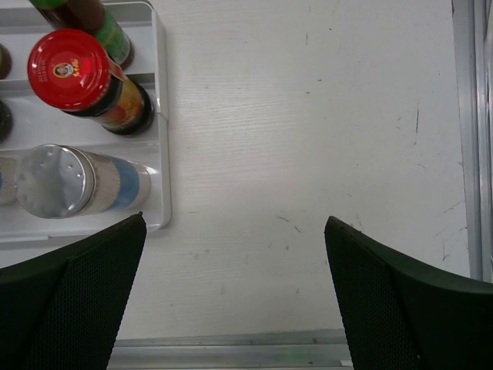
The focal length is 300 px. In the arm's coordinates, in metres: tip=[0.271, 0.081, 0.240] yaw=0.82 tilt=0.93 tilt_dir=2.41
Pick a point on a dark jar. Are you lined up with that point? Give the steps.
Dark jar: pixel (72, 75)
Going straight down, the gripper lands at: (246, 210)
Gap right in the picture ≈ -0.137 m
Gap up in the picture ≈ 0.110 m
Picture right, in the arm's axes = (cos(yaw), sin(yaw)) = (cos(0.82), sin(0.82)) = (0.682, 0.731)
Picture up, in the arm's axes = (-sin(yaw), cos(yaw)) = (-0.731, 0.682)
Move = gap right × picture right + gap up × picture up = -0.137 × (0.682, 0.731) + 0.110 × (-0.731, 0.682) = (-0.174, -0.025) m
New position = tip + move = (0.271, 0.081) + (-0.174, -0.025) = (0.097, 0.056) m
Length of the move = √((-0.174)² + (-0.025)²) = 0.176 m
Lined up (within 0.02 m)? 0.176 ≥ 0.02, so no
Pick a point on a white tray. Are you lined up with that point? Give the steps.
White tray: pixel (40, 123)
Going straight down, the gripper lands at: (246, 210)
Gap right in the picture ≈ -0.260 m
Gap up in the picture ≈ 0.105 m
Picture right, in the arm's axes = (cos(yaw), sin(yaw)) = (cos(0.82), sin(0.82)) = (0.682, 0.731)
Picture up, in the arm's axes = (-sin(yaw), cos(yaw)) = (-0.731, 0.682)
Move = gap right × picture right + gap up × picture up = -0.260 × (0.682, 0.731) + 0.105 × (-0.731, 0.682) = (-0.254, -0.118) m
New position = tip + move = (0.271, 0.081) + (-0.254, -0.118) = (0.017, -0.037) m
Length of the move = √((-0.254)² + (-0.118)²) = 0.280 m
Lined up (within 0.02 m)? 0.280 ≥ 0.02, so no
